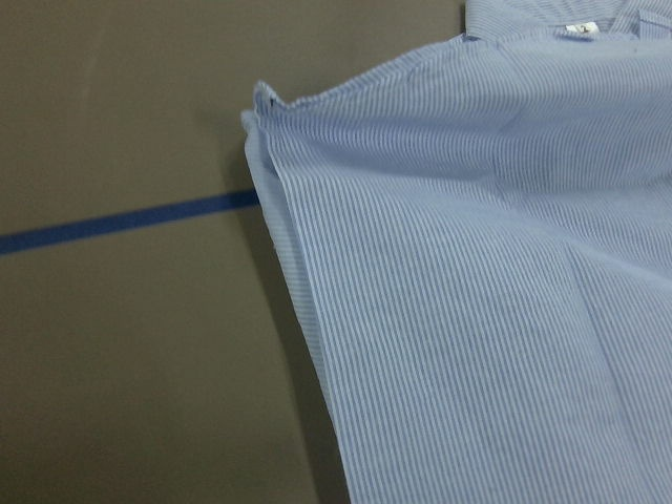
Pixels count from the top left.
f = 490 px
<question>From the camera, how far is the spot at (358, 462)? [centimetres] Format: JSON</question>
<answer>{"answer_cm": 20.6}</answer>
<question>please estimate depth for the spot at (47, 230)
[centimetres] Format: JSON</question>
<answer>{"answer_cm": 22.9}</answer>
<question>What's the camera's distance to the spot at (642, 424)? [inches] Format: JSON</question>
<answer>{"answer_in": 8.9}</answer>
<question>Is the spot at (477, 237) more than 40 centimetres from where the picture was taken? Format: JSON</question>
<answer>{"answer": false}</answer>
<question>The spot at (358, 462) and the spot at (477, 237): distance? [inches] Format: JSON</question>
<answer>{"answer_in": 4.6}</answer>
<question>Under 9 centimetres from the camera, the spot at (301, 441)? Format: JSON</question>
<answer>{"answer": false}</answer>
